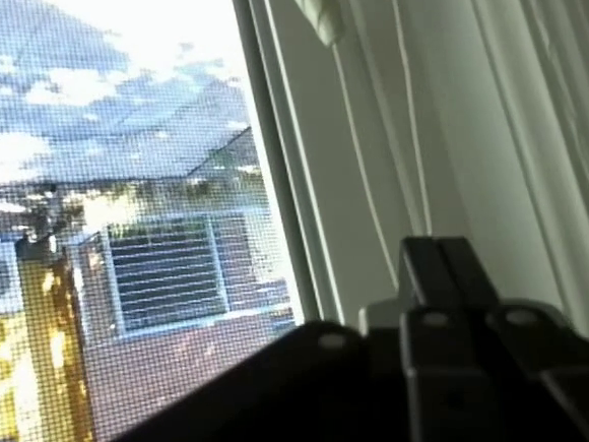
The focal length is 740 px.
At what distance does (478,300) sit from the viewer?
0.138 m

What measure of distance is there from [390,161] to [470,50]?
0.154ft

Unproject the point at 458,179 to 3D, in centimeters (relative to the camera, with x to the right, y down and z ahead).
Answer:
(5.4, -1.4, 24.6)

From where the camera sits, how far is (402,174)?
0.784 ft

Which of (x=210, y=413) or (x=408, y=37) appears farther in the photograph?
(x=408, y=37)

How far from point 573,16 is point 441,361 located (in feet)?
0.545

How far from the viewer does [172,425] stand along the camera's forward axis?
0.332 feet

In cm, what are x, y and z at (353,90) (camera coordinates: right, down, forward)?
(1.9, -4.2, 24.0)

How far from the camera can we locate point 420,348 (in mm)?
120

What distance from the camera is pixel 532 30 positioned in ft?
0.769

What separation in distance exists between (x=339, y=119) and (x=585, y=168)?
77mm

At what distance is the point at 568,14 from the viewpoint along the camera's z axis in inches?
9.35

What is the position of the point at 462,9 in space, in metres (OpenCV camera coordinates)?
(0.056, -0.071, 0.246)

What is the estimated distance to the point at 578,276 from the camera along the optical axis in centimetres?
22.4

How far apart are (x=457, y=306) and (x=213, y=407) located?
0.171 ft

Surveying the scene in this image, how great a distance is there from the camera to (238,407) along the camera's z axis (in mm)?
104

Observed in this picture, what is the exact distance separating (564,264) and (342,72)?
9.2 cm

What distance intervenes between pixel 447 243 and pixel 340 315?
6.1 centimetres

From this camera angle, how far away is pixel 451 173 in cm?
24.6

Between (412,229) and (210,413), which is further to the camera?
(412,229)
